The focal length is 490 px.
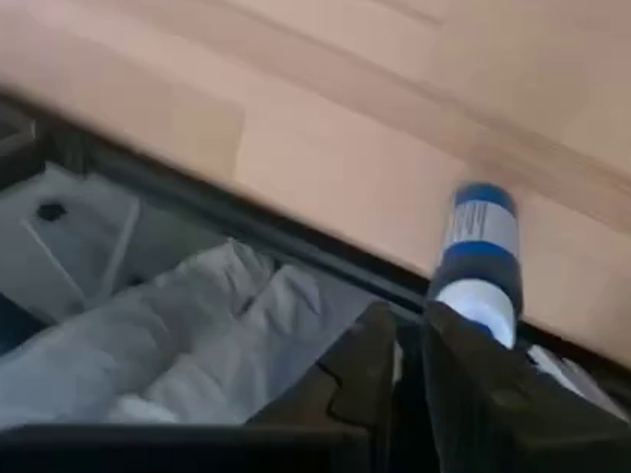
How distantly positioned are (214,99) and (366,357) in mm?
211

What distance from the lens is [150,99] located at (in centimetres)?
26.5

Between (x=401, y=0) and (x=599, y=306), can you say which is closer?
(x=401, y=0)

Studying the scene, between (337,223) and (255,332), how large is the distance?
0.660 m

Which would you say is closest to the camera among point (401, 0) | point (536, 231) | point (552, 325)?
point (401, 0)

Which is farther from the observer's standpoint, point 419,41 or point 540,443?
point 419,41

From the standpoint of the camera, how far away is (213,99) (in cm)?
25.4

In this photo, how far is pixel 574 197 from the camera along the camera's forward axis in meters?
0.222

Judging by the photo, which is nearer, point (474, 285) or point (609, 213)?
point (474, 285)

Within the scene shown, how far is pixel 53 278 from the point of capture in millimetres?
1317

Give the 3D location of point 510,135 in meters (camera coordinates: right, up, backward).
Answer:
(0.090, 0.046, -0.217)

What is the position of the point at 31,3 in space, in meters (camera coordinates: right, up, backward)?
(-0.142, 0.117, -0.259)

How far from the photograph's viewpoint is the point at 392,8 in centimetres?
20.6

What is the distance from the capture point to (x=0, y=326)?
0.970m

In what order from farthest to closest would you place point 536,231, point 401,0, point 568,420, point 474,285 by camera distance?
point 536,231, point 401,0, point 474,285, point 568,420

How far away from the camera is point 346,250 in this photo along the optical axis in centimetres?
27.2

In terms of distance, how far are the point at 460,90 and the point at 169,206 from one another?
17.2 cm

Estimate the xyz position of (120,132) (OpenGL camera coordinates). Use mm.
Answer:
(-107, 58, -282)

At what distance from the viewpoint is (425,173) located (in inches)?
9.39

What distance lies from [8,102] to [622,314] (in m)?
0.354

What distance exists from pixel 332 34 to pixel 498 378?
0.188 metres

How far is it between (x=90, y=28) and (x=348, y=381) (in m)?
0.256

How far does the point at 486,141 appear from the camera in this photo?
22.2cm
